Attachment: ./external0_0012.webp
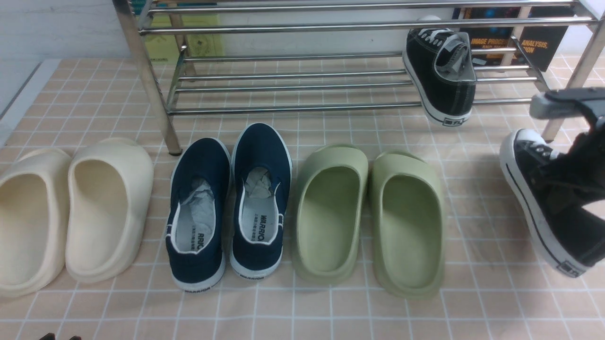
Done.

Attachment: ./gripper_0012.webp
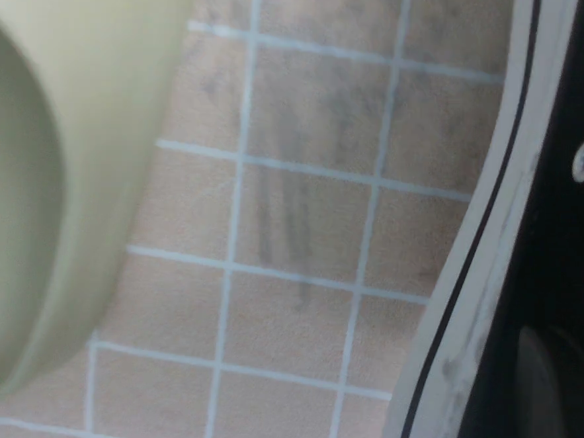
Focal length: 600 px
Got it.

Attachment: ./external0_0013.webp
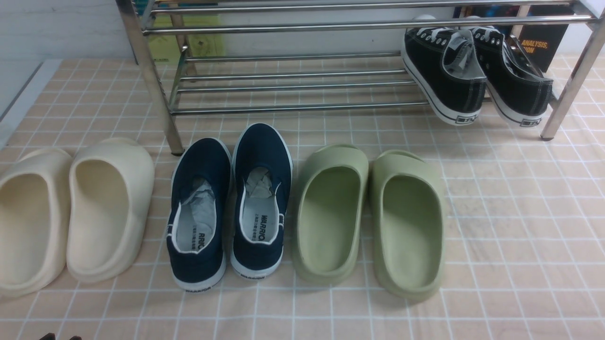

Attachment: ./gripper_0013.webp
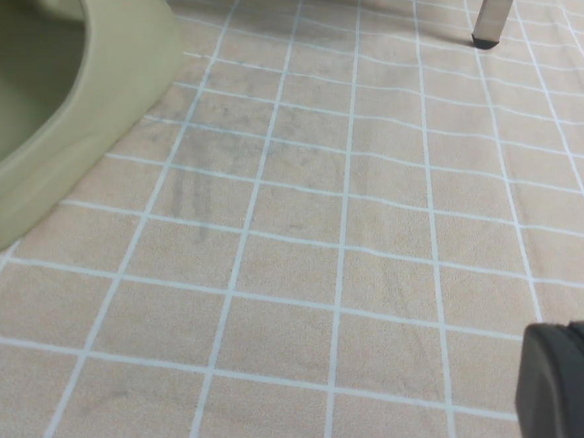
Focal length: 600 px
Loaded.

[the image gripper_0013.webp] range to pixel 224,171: 33 centimetres
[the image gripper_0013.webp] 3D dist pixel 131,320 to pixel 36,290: 4 centimetres
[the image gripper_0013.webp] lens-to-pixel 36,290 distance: 26 centimetres
